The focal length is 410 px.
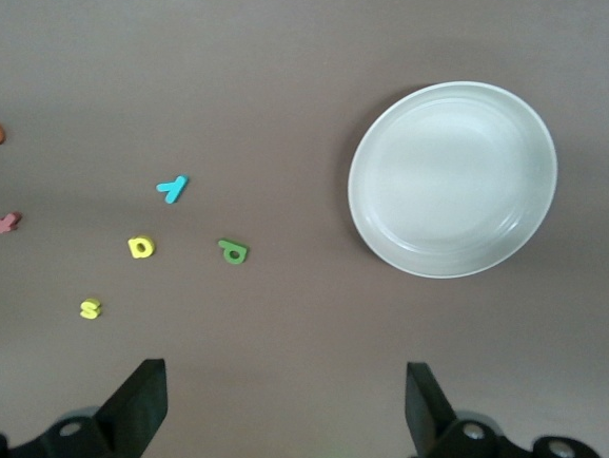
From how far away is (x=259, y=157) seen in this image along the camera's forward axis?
42.1 centimetres

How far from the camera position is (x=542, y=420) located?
1.685ft

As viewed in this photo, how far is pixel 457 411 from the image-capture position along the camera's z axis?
1.701 ft

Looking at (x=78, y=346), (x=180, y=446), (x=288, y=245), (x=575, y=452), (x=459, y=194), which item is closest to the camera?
(x=575, y=452)

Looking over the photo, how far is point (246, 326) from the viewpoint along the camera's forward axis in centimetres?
50.2

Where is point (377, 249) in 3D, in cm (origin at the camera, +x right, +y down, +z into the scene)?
(7.6, 2.1, 42.4)

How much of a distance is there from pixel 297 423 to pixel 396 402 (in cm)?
13.7

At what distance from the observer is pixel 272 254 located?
0.462m

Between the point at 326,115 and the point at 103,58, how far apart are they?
0.223 m

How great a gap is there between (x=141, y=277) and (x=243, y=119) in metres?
0.227

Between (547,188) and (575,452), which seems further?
(547,188)

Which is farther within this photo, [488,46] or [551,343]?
[551,343]

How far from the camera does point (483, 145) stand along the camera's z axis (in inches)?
15.37

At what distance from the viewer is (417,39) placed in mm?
365

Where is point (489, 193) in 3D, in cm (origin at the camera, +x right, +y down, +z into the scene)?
(18.9, -3.6, 40.9)

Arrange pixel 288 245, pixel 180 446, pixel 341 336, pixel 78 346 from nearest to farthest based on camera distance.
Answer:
pixel 288 245, pixel 341 336, pixel 78 346, pixel 180 446

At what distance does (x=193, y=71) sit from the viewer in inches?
15.51

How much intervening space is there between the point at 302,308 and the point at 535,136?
0.305 m

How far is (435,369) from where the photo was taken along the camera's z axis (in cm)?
50.0

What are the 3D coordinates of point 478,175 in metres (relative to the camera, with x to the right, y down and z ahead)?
(0.175, -0.053, 0.402)

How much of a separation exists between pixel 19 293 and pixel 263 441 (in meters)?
0.372

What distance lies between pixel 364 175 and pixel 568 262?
24.6 cm
